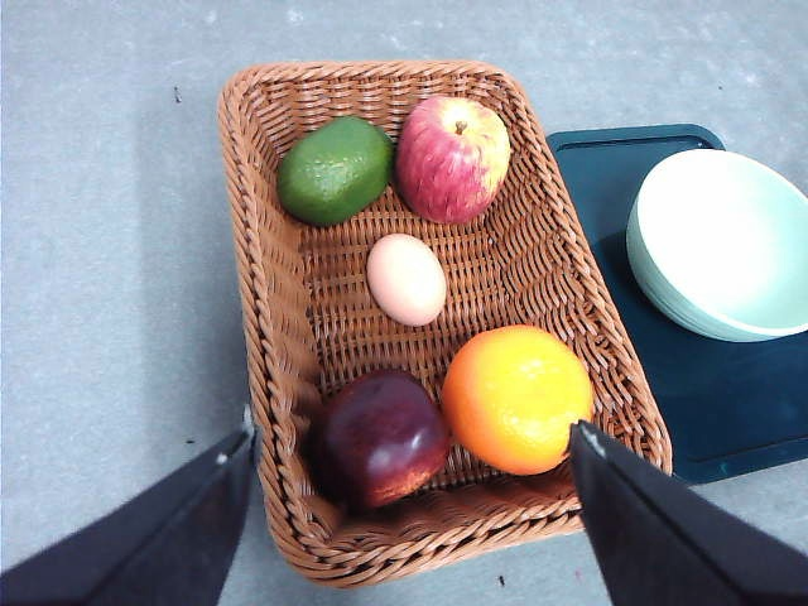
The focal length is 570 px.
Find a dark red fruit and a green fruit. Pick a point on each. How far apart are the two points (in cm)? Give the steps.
Dark red fruit: at (380, 437), depth ≈ 26.2 cm
Green fruit: at (335, 171), depth ≈ 33.6 cm
Offset in the image plane ≈ 14.2 cm
Depth offset = 33.6 - 26.2 = 7.4 cm
Straight-line distance = √(offset in the image plane² + depth offset²) = √(14.2² + 7.4²) = 16.0 cm
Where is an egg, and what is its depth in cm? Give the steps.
Pixel: (407, 279)
Edge pixels: (384, 236), (428, 323)
Span in pixels = √((428 - 384)² + (323 - 236)²) = 97 px
Actual span ≈ 5.9 cm
Depth = focal length × actual span / span in pixels = 570 × 5.9 / 97 = 34.7 cm
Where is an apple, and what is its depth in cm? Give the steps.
Pixel: (453, 157)
Edge pixels: (453, 97), (453, 222)
Span in pixels = 222 - 97 = 125 px
Actual span ≈ 7.6 cm
Depth = focal length × actual span / span in pixels = 570 × 7.6 / 125 = 34.7 cm
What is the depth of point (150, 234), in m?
0.367
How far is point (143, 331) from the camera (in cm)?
33.8
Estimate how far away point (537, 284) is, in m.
0.359
